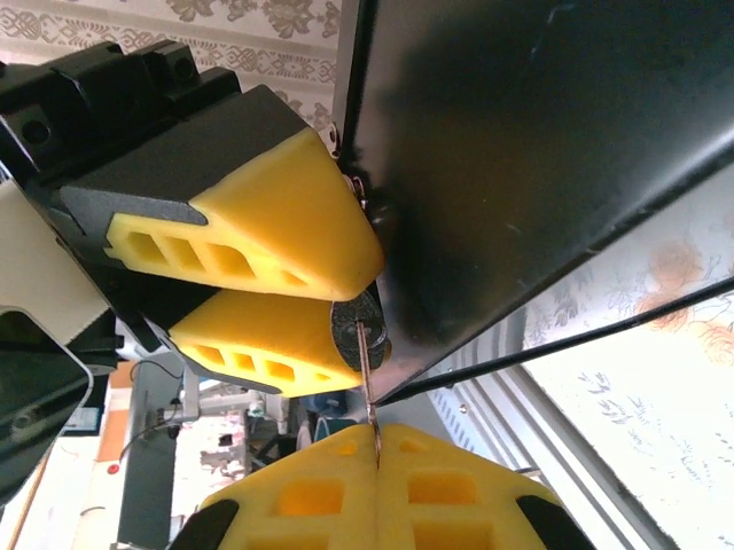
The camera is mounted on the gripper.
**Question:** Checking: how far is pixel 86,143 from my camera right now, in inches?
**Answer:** 5 inches

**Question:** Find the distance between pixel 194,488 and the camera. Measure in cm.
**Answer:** 351 centimetres

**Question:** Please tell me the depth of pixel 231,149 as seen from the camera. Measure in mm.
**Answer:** 102 millimetres

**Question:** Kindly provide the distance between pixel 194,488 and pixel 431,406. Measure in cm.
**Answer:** 364 centimetres

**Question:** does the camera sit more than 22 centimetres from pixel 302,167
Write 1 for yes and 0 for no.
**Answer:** 0

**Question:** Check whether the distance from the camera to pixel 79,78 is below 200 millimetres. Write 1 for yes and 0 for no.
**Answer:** 1

